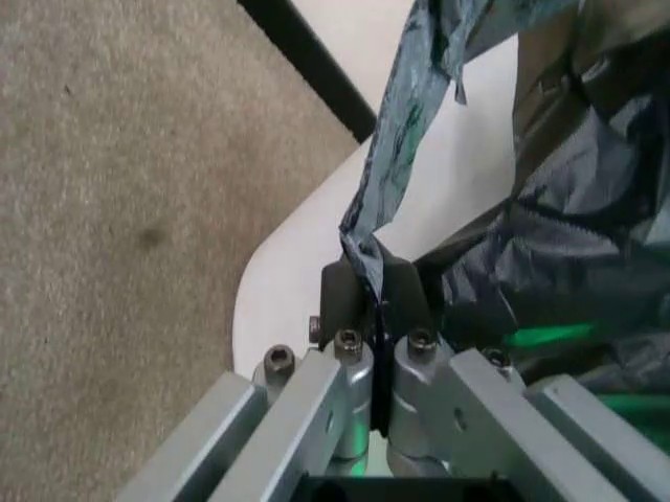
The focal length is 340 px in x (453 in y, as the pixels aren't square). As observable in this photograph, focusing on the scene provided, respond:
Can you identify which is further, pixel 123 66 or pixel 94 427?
pixel 123 66

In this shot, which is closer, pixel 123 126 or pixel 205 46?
pixel 123 126

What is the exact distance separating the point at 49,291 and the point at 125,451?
82mm

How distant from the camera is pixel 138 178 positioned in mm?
263

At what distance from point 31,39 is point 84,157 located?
66 millimetres

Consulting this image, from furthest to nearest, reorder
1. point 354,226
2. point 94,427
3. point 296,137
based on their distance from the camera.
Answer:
point 296,137, point 94,427, point 354,226

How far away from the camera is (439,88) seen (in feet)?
0.371

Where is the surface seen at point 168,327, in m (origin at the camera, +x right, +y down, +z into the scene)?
(-0.120, 0.040, 0.243)

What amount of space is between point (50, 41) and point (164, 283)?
0.151 meters

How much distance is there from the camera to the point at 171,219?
0.903 ft

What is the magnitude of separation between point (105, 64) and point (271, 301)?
0.649 ft

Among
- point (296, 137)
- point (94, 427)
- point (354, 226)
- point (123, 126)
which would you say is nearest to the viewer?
point (354, 226)

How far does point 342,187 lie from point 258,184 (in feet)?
0.537

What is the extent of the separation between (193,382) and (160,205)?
0.359 feet

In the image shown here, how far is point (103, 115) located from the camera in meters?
0.254

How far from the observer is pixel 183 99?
32.4cm

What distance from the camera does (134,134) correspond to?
272 millimetres

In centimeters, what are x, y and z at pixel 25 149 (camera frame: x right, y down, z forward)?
(-18.9, -4.8, 20.4)

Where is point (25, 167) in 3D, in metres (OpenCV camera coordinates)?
(-0.186, -0.039, 0.201)

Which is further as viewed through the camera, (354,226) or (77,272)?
(77,272)

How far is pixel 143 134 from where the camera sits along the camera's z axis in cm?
27.9

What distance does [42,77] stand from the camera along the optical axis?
0.738 feet

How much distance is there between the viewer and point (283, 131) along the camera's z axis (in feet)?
1.475
